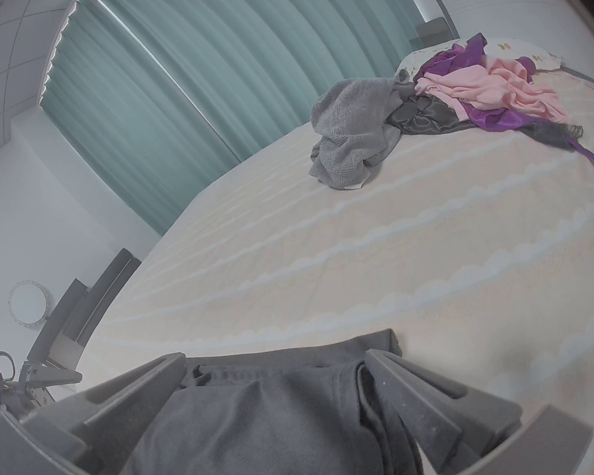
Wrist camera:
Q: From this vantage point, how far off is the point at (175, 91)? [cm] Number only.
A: 117.7
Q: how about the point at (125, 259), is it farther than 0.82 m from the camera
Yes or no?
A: Yes.
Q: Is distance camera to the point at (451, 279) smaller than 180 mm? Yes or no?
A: Yes.
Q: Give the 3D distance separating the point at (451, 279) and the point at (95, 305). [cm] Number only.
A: 254.6
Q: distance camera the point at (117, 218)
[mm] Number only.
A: 1797
